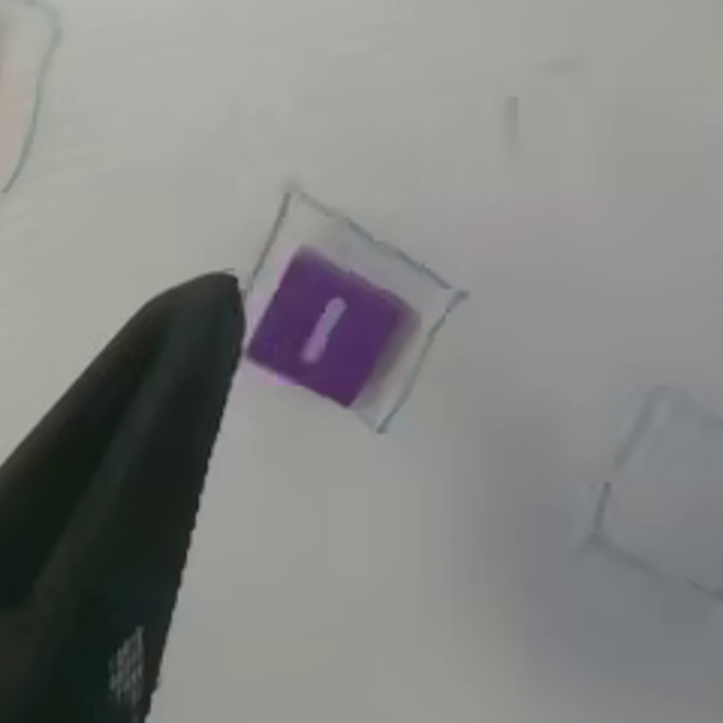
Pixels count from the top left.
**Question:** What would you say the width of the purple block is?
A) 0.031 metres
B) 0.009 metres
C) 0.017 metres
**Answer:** A

